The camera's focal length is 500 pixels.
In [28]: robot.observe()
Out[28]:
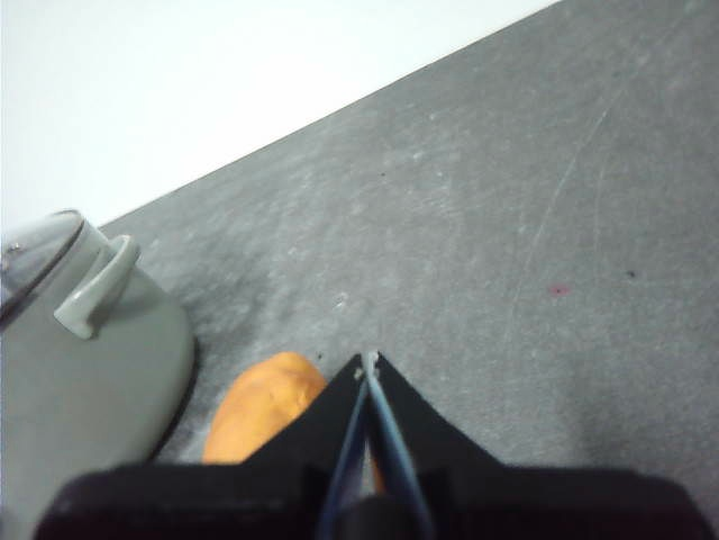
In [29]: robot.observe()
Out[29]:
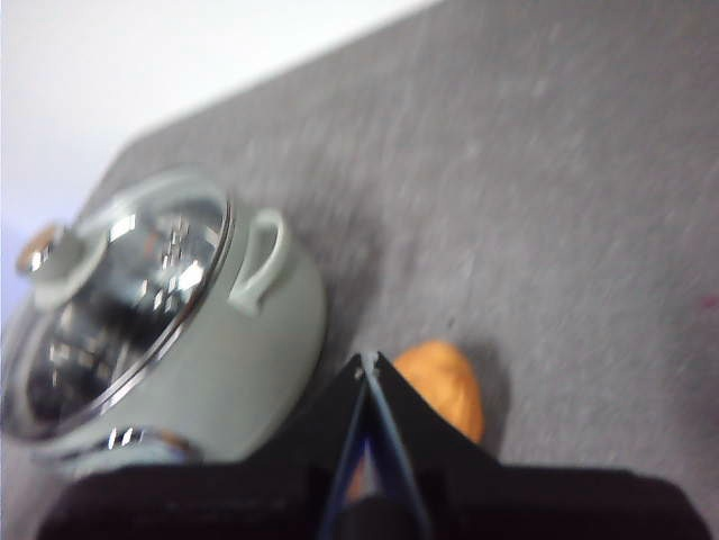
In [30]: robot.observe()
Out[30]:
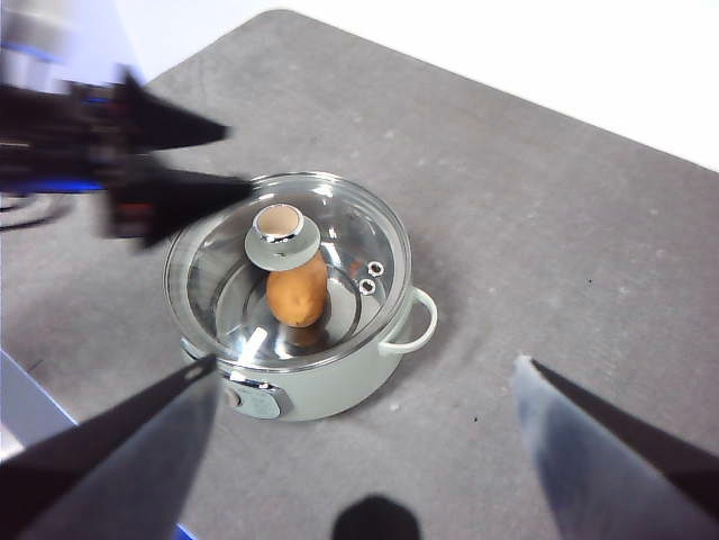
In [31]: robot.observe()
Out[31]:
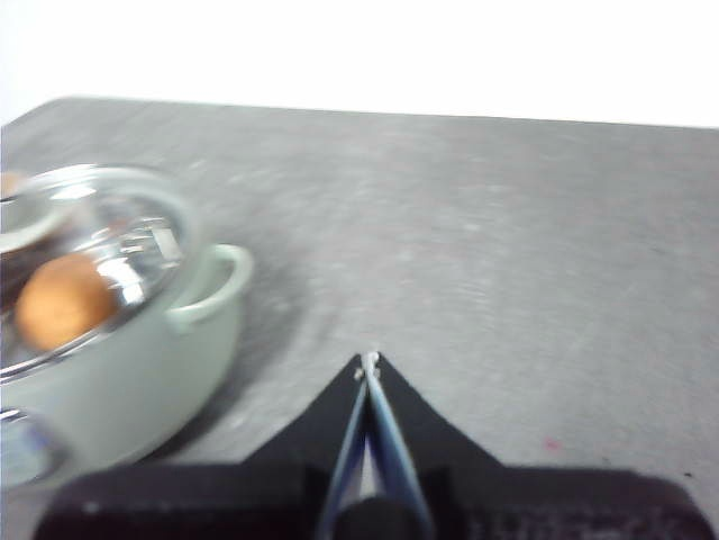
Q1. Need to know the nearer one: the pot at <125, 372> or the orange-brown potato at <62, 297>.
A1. the pot

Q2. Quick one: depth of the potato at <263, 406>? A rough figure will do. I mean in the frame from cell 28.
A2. about 23 cm

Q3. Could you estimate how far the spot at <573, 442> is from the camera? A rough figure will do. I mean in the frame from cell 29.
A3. about 29 cm

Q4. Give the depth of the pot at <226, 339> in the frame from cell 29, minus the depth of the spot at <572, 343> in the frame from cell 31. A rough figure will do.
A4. -11 cm

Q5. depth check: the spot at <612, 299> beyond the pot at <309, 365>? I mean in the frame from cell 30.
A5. yes

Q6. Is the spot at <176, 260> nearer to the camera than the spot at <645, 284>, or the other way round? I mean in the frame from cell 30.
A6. the spot at <176, 260>

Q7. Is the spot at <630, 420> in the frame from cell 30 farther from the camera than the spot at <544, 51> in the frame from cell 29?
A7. no

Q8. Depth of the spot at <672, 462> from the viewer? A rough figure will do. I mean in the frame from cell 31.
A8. about 35 cm

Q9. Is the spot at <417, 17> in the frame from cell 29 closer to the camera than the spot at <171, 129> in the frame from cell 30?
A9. no

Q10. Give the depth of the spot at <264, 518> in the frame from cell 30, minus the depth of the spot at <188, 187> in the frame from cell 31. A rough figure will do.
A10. -20 cm

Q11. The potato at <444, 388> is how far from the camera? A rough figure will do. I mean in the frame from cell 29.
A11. about 29 cm

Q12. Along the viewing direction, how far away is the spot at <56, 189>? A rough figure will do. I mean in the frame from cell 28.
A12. about 93 cm

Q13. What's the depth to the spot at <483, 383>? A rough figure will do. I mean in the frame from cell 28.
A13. about 26 cm

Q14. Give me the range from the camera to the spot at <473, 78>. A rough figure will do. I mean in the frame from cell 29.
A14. about 53 cm

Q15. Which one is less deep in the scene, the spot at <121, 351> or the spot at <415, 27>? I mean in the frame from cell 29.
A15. the spot at <121, 351>

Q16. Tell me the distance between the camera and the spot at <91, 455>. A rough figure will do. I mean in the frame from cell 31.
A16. about 33 cm

